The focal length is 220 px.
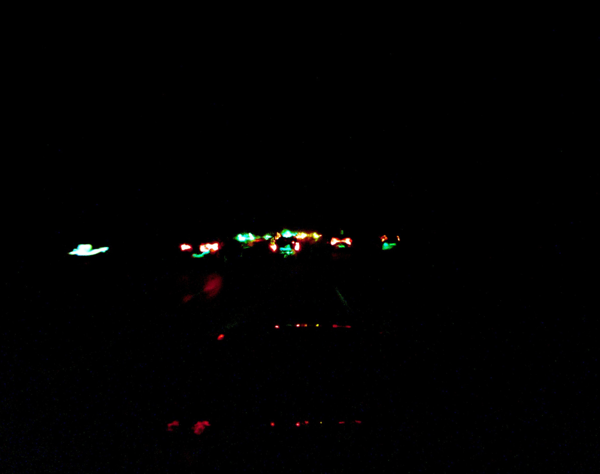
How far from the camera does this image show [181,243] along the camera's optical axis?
864 cm

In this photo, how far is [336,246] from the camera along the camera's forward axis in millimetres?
17478

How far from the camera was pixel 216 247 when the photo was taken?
8.97 m

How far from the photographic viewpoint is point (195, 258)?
28.3 feet

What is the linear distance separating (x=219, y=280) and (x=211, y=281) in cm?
25

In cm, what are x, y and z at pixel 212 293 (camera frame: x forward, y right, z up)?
(587, -239, -148)

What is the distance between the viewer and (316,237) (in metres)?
67.9

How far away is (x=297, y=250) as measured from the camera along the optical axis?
11598mm

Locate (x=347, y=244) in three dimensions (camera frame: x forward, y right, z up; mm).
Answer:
(17545, 3406, -674)

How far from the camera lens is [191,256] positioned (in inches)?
340

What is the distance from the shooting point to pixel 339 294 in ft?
18.1

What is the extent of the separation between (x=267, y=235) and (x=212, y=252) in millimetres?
3105

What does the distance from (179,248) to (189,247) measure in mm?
372

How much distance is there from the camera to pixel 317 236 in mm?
67933

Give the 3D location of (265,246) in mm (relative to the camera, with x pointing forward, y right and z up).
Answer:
(11544, -1988, -534)
